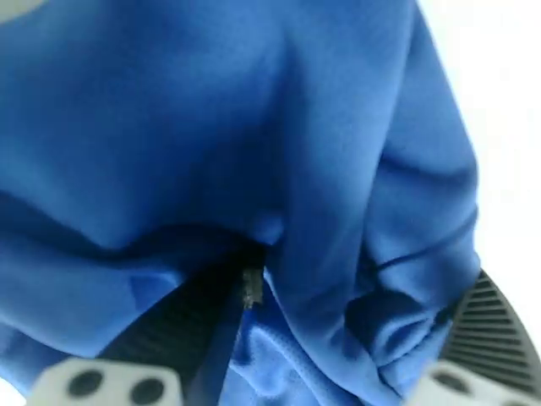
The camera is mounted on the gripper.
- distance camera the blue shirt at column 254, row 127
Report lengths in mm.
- 102 mm
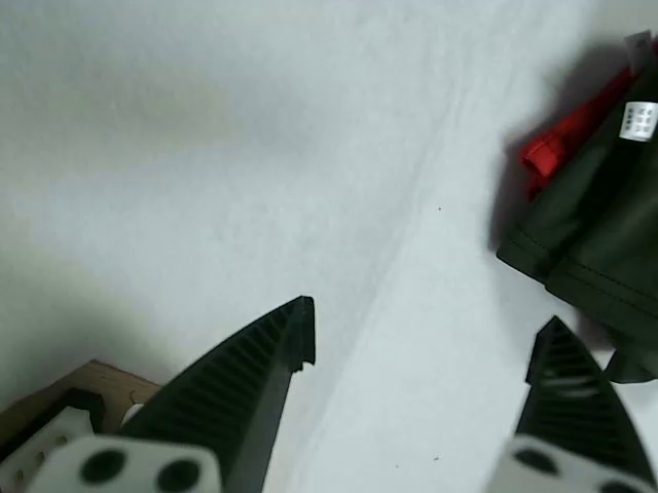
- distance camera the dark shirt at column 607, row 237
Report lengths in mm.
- 193 mm
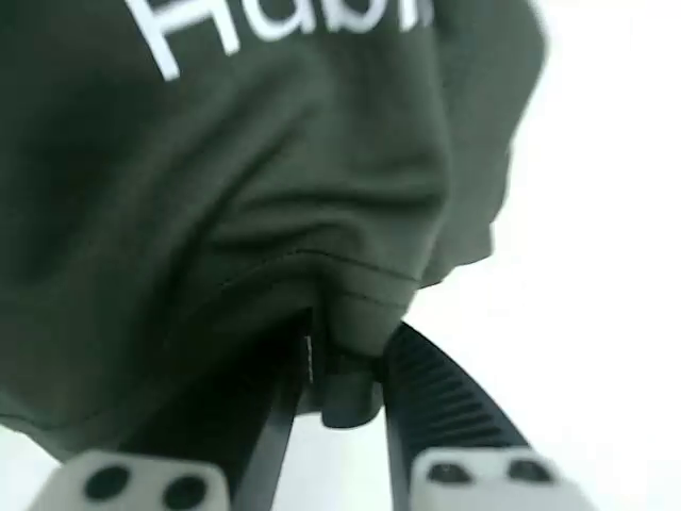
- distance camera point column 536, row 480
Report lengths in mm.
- 74 mm
